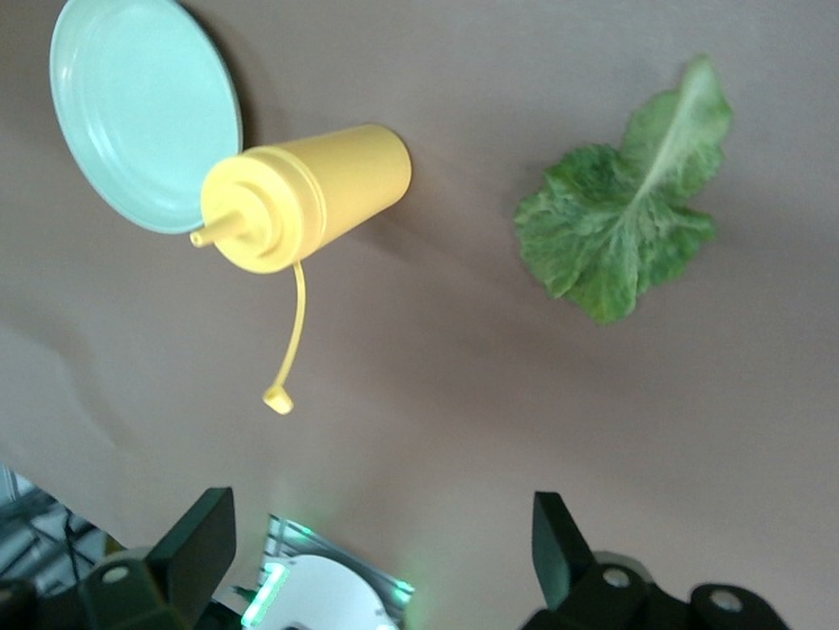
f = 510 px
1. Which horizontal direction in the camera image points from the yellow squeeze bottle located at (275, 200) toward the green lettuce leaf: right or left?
right
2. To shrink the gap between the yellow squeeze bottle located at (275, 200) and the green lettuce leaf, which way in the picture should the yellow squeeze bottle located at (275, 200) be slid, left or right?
right
